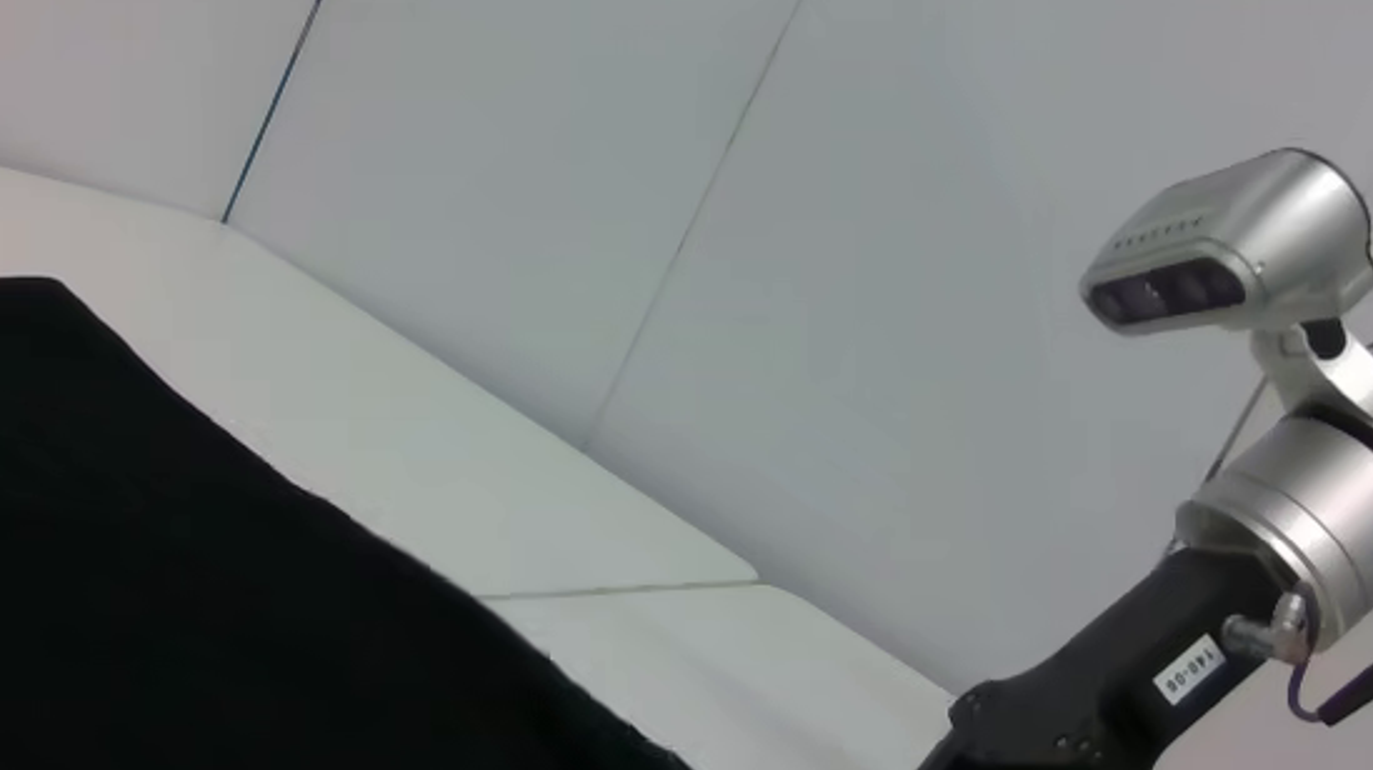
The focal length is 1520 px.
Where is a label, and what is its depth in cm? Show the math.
Position in the image: (1199, 663)
Edges: (1163, 691), (1217, 646)
Span in the image = √((1217 - 1163)² + (691 - 646)²) = 70 px
True span ≈ 2.5 cm
Depth = focal length × true span / span in the image = 1520 × 2.5 / 70 = 54.3 cm
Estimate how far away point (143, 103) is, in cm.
117.5
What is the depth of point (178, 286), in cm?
102.2
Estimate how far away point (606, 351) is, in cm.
112.2
